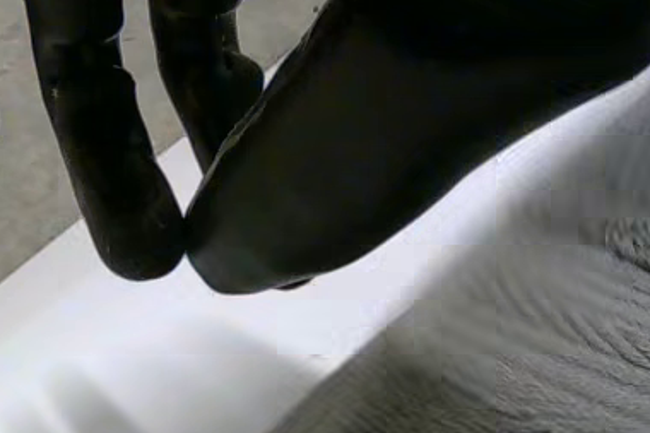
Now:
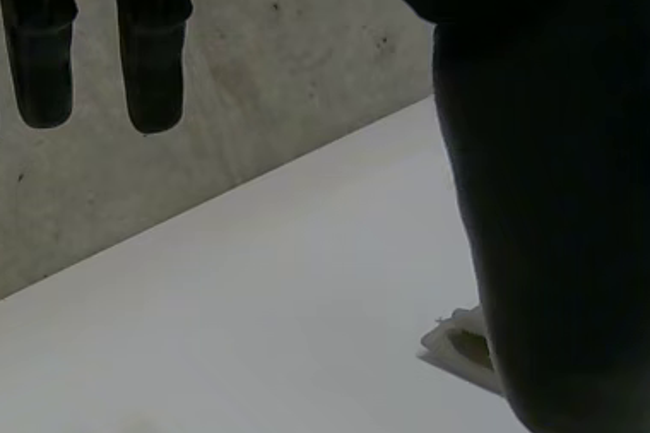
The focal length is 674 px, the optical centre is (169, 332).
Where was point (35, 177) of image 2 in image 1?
[12, 117]
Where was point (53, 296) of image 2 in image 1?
[72, 255]
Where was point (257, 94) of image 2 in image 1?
out of view
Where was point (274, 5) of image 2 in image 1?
out of view
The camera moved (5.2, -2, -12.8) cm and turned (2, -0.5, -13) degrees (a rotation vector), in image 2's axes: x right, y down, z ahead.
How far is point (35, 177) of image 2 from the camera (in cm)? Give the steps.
Same point in image 1: (12, 117)
Lens distortion: small
Without the rotation = (12, 117) rotated by (-2, 0.5, 13) degrees = (69, 114)
Parallax in y = 114 - 177 = -63 px
Pixels from centre = 114 - 332 = -218 px
Depth = (focal length · move down - pixels from centre · move ahead) / parallax = (674 · (-2) - (-218) · (-12.8)) / (-63) = (-1348 - 2790.4) / (-63) = -4138.4 / (-63) = 65.7 cm
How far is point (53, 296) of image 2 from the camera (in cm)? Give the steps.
Same point in image 1: (72, 255)
Lens distortion: small
Without the rotation = (72, 255) rotated by (-2, 0.5, 13) degrees = (95, 260)
Parallax in x = 95 - 53 = 42 px
Pixels from centre = 95 - 169 = -74 px
Depth = (focal length · move right - pixels from centre · move ahead) / parallax = (674 · 5.2 - (-74) · (-12.8)) / 42 = (3504.8 - 947.2) / 42 = 2557.6 / 42 = 60.9 cm
